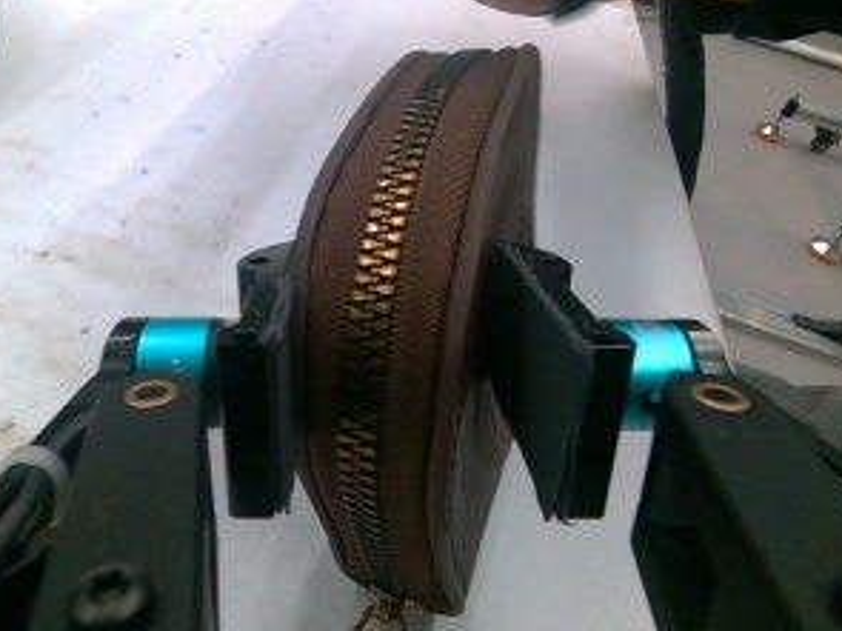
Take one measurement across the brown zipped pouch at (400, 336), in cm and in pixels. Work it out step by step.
Physical size ≈ 9.0 cm
Edge pixels: (372, 590), (432, 53)
Apparent size = √((432 − 372)² + (590 − 53)²) = 540 px
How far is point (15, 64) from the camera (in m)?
0.24
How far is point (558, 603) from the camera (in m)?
0.13
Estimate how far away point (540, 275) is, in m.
0.09
